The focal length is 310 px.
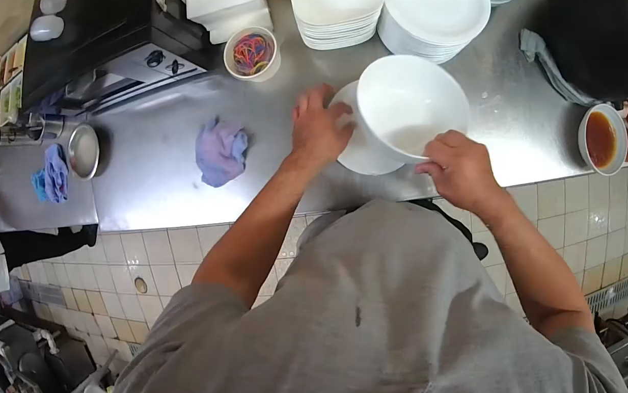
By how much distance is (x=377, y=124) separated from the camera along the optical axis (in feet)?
1.47

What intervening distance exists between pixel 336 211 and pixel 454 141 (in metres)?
0.34

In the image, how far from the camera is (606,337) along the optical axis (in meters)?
1.49

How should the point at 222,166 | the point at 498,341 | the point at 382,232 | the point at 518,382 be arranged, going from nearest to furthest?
the point at 518,382 → the point at 498,341 → the point at 382,232 → the point at 222,166

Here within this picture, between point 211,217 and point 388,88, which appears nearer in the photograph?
point 388,88

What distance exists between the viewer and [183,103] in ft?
2.25

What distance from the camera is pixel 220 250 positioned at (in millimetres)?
421

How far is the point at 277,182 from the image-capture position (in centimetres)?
50.8

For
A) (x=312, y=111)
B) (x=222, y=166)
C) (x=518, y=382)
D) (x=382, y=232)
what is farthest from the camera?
(x=222, y=166)

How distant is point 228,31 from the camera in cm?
60.6

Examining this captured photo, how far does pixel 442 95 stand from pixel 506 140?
0.826ft

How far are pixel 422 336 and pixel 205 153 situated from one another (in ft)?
1.87

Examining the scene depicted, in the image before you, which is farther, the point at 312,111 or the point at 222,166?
the point at 222,166

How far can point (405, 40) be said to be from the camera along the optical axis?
0.52m

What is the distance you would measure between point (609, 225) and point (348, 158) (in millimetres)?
2244

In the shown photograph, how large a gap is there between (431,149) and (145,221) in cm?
70.1

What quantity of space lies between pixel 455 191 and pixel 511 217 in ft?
0.30

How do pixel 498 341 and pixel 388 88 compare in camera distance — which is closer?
pixel 498 341

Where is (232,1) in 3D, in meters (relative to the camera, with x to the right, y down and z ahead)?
(-0.165, -0.357, 0.490)

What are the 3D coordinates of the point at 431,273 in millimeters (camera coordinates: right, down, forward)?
(112, 76, 283)

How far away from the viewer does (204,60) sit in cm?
61.8

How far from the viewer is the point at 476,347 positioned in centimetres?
19.6

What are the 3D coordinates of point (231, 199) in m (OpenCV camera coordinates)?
(-0.189, 0.008, 0.706)
